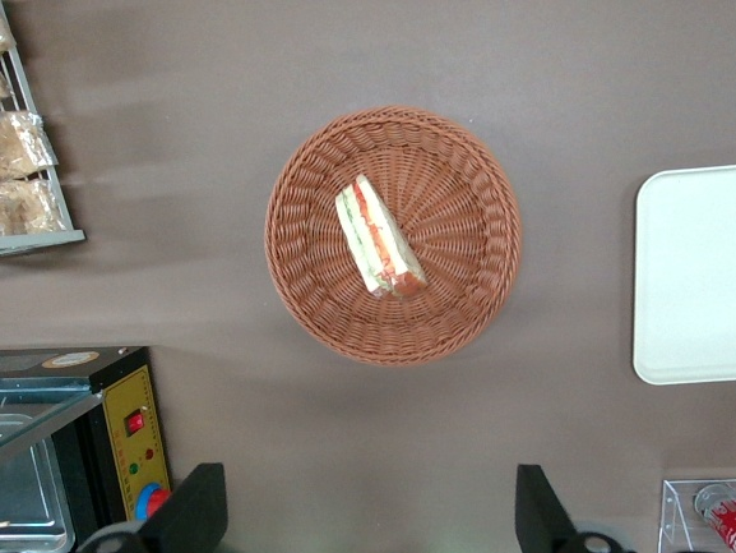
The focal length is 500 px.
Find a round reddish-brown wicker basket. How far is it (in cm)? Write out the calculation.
Pixel: (294, 243)
Opposite edges: (302, 145), (484, 327)
Size in pixels = √((484 - 302)² + (327 - 145)²) = 257 px
Real size ≈ 28.9 cm
Depth = focal length · real size / size in pixels = 500 · 28.9 / 257 = 56.2 cm
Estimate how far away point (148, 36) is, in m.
0.576
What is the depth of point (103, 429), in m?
0.573
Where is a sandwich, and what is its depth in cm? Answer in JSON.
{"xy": [376, 240], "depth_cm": 51.6}
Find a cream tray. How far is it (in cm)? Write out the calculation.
Pixel: (727, 268)
Opposite edges: (724, 166), (724, 381)
Size in pixels = 381 - 166 = 215 px
Real size ≈ 26.6 cm
Depth = focal length · real size / size in pixels = 500 · 26.6 / 215 = 61.9 cm
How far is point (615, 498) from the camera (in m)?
0.684
